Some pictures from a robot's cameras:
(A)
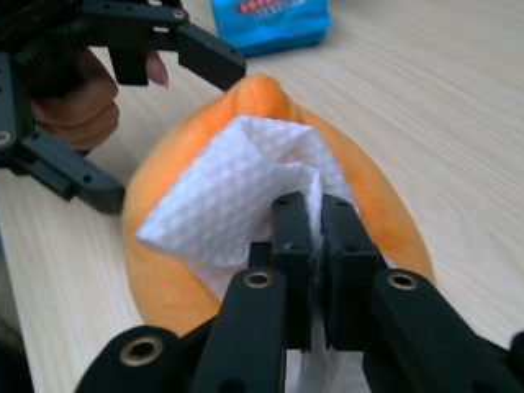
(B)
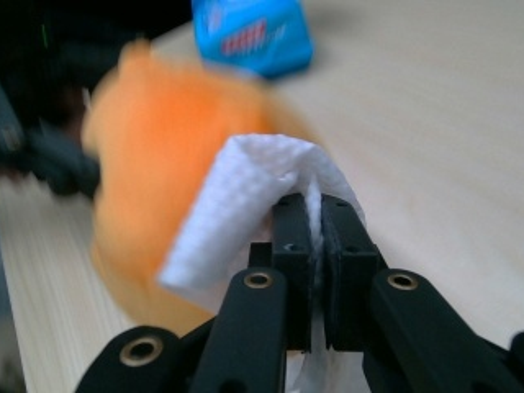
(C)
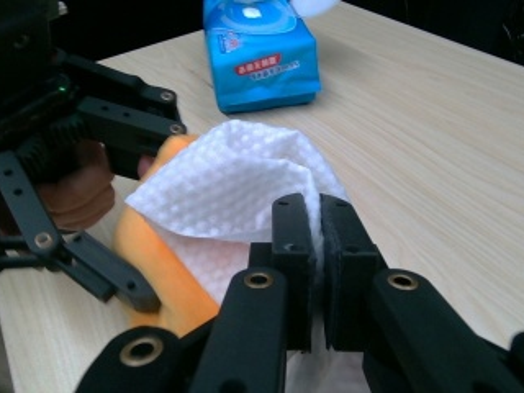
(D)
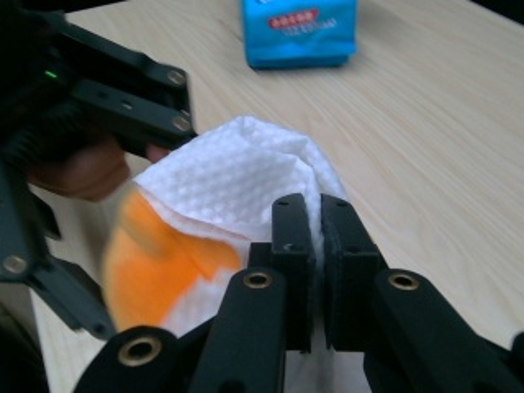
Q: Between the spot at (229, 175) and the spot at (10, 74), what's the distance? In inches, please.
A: 4.1 inches.
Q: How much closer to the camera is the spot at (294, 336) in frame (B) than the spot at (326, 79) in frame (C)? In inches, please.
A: 14.2 inches.
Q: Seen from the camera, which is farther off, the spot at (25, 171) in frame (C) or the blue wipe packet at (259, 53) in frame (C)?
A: The blue wipe packet at (259, 53) in frame (C).
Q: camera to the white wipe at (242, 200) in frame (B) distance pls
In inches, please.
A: 3.6 inches.
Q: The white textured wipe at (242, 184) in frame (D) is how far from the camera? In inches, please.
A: 4.0 inches.
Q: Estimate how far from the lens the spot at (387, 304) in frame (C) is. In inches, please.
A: 2.4 inches.
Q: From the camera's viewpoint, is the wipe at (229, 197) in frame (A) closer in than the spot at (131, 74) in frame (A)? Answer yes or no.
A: Yes.
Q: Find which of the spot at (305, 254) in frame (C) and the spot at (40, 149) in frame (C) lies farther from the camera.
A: The spot at (40, 149) in frame (C).
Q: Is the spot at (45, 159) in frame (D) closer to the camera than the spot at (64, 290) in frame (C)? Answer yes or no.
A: Yes.
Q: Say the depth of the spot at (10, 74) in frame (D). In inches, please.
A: 5.4 inches.
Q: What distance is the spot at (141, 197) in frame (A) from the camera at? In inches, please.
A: 4.6 inches.
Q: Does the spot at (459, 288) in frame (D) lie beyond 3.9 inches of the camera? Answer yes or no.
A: Yes.
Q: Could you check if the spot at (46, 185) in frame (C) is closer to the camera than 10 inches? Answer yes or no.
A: Yes.
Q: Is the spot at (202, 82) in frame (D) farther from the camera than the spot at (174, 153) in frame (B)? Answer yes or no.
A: Yes.
